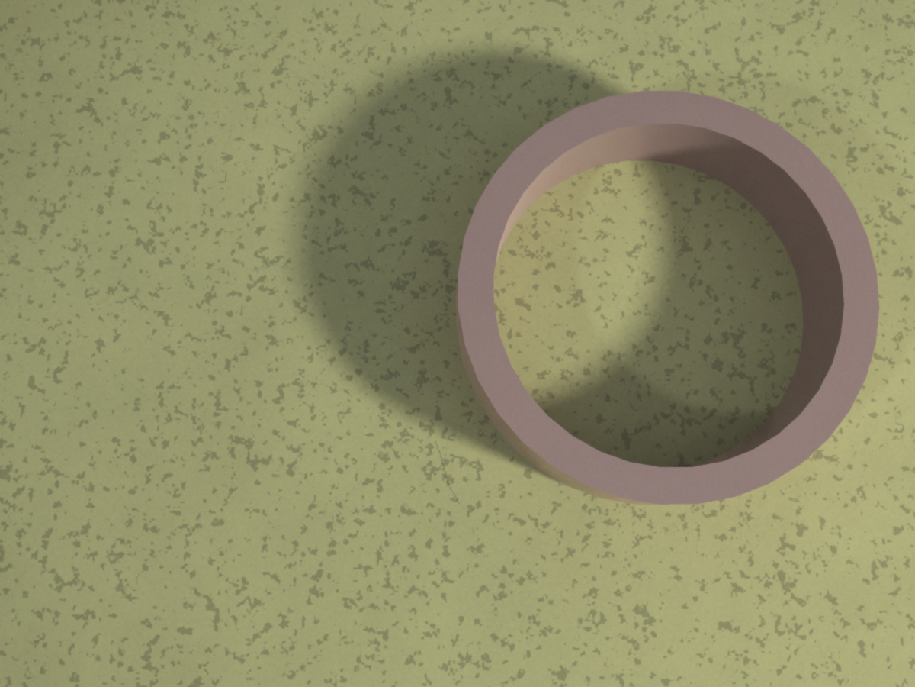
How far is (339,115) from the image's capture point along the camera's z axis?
243 mm

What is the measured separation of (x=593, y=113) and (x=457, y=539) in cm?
10.1

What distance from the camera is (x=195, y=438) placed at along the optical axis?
229mm

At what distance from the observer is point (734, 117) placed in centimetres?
21.9

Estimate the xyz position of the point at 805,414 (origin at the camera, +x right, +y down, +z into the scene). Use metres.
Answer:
(0.074, 0.015, 0.209)

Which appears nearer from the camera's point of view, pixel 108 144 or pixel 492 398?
pixel 492 398

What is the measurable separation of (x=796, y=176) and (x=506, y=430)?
0.085 m

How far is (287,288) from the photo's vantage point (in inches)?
9.28

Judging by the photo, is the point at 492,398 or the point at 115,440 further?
the point at 115,440

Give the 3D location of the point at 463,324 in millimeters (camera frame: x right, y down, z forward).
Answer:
(1, -4, 211)

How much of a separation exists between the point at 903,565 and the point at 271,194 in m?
0.173

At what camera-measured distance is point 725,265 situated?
0.783 ft

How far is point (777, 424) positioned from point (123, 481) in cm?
14.9

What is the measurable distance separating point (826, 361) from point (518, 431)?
0.070 m

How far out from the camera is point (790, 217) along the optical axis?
0.229 metres

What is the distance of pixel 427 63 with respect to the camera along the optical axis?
246 millimetres

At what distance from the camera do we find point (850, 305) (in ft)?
0.698

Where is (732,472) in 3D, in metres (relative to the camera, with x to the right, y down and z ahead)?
(0.058, 0.027, 0.207)

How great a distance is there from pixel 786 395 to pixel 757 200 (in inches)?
1.86

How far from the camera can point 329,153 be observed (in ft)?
0.792
